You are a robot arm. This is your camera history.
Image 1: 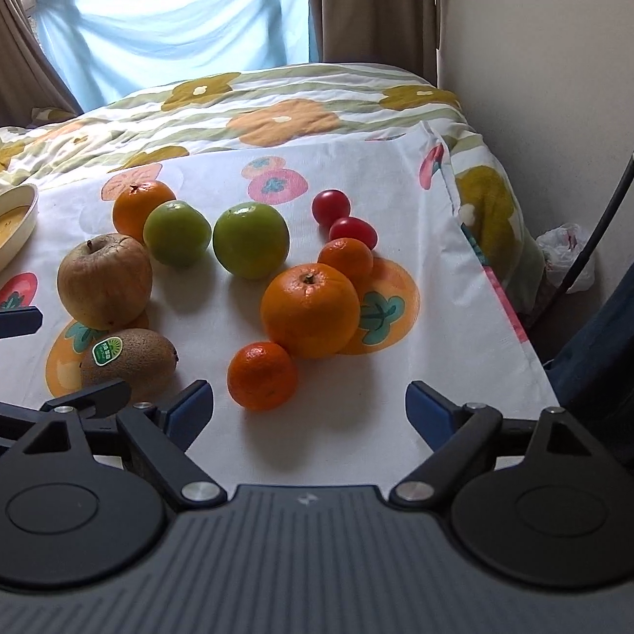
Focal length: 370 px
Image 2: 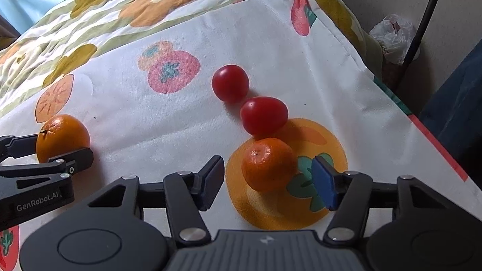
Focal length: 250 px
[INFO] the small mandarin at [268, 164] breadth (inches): 1.3
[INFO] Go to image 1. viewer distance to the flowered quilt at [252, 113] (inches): 34.5
